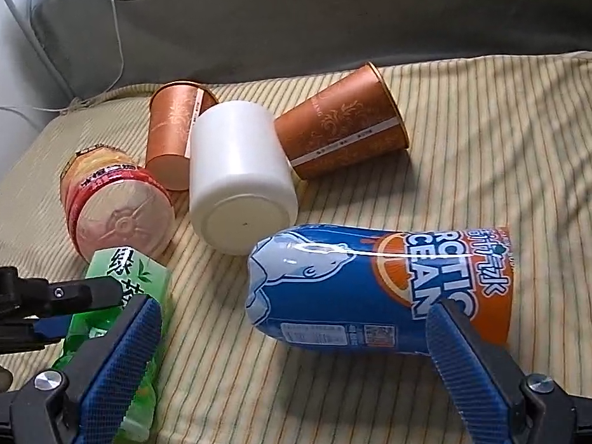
compared to the brown paper cup at pixel 353,121, the white cup at pixel 244,199 is more to the left in this shot.
The white cup at pixel 244,199 is the target; the vertical direction the brown paper cup at pixel 353,121 needs to travel in the image is down.
